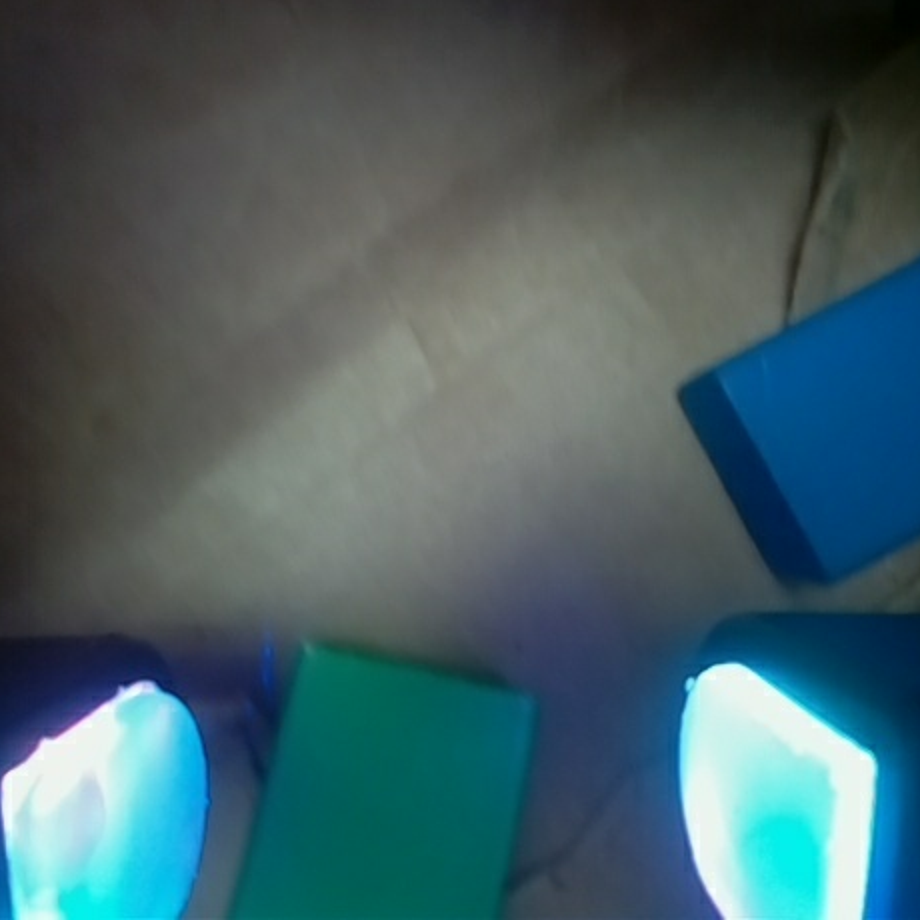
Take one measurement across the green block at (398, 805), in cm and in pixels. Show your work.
Real size: about 2.9 cm
Edges: (269, 780), (514, 829)
Size in the image = sqrt((514 - 269)^2 + (829 - 780)^2) = 250 px
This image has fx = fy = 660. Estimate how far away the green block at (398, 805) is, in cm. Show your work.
Distance = focal length * real size / size in the image = 660 * 2.9 / 250 = 7.7 cm
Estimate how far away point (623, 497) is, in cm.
9.1
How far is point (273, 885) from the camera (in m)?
0.072
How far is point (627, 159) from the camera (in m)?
0.094
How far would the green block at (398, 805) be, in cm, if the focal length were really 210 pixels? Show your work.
Distance = focal length * real size / size in the image = 210 * 2.9 / 250 = 2.4 cm
